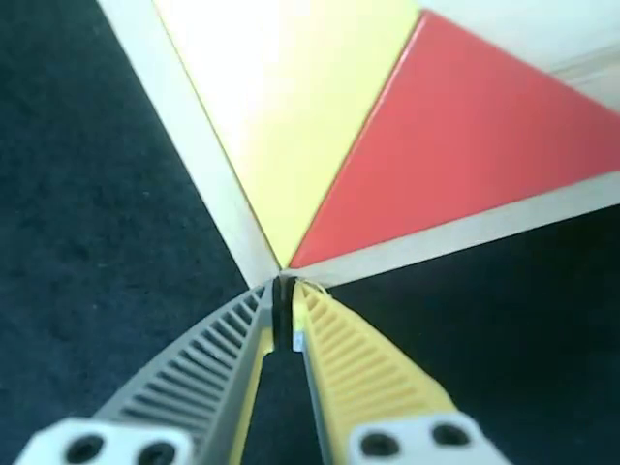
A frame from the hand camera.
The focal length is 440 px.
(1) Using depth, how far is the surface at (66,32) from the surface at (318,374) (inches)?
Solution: 3.7 in
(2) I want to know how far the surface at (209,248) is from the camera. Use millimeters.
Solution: 123 mm
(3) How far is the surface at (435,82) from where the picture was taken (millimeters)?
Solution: 100 mm
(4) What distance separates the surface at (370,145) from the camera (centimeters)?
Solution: 10.5 cm
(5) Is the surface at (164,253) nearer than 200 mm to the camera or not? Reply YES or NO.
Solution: YES
